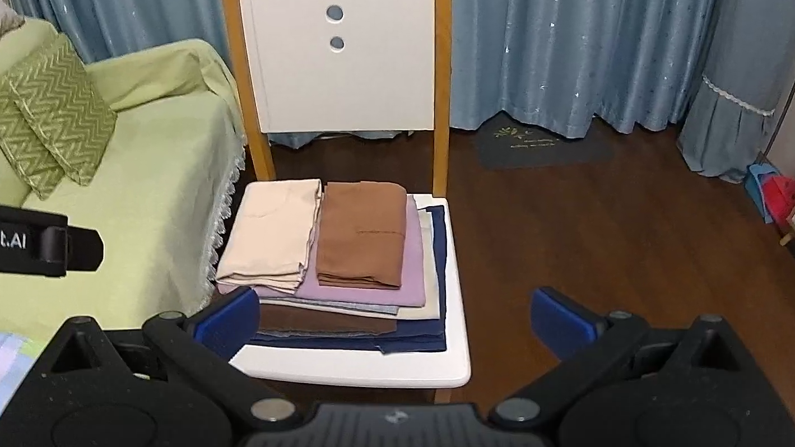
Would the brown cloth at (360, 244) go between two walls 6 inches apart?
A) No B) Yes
B)
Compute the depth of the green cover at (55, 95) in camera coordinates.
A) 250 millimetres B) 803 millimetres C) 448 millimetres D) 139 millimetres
B)
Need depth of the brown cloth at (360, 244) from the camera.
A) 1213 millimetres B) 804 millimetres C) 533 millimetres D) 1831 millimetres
C)
